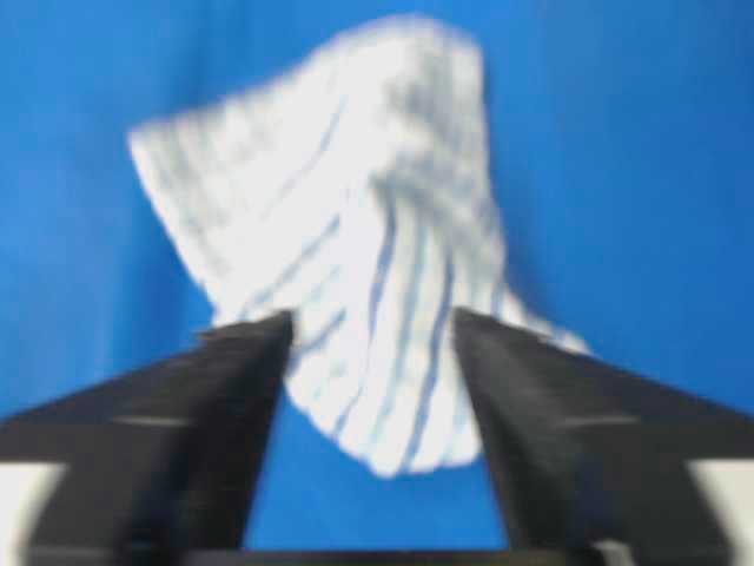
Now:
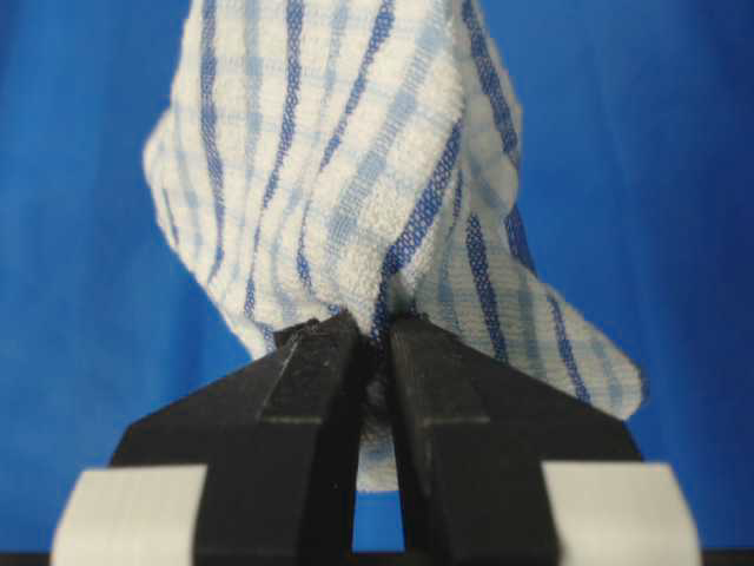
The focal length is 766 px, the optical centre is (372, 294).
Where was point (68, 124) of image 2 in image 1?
out of view
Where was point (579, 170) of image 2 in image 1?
out of view
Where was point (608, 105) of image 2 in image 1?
out of view
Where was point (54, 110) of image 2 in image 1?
out of view
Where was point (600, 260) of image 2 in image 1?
out of view
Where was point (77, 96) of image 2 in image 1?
out of view
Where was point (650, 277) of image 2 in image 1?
out of view
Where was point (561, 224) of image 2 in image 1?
out of view
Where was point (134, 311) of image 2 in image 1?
out of view
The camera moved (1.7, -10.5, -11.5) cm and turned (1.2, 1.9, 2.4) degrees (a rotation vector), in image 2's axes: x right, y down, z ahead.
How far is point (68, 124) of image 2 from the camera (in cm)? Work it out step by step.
In image 1: out of view, so can't triangulate
Estimated depth ~ 40.1 cm
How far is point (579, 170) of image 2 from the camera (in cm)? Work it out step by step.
In image 1: out of view, so can't triangulate
Estimated depth ~ 42.2 cm
